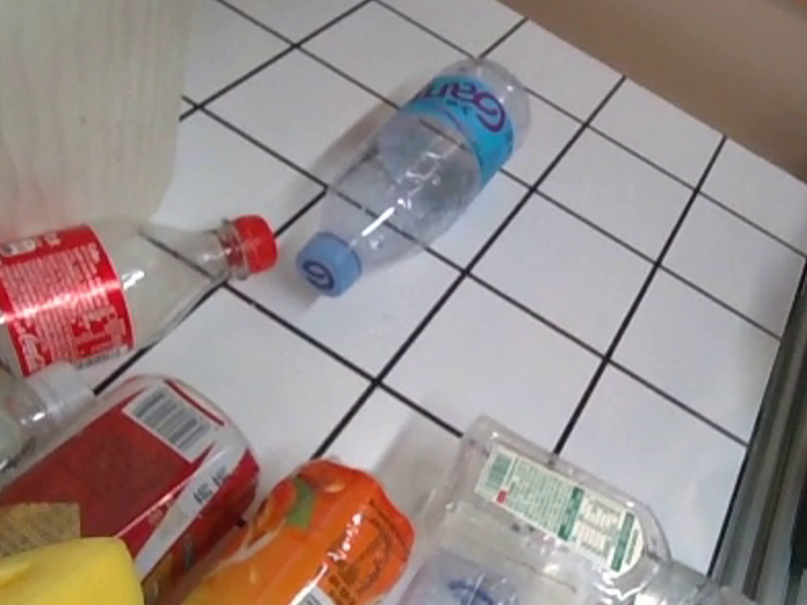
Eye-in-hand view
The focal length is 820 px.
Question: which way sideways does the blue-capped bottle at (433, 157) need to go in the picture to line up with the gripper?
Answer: right

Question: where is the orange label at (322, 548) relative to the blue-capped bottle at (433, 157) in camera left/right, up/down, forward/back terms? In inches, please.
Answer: left by 1.0, down by 6.7 and back by 6.0

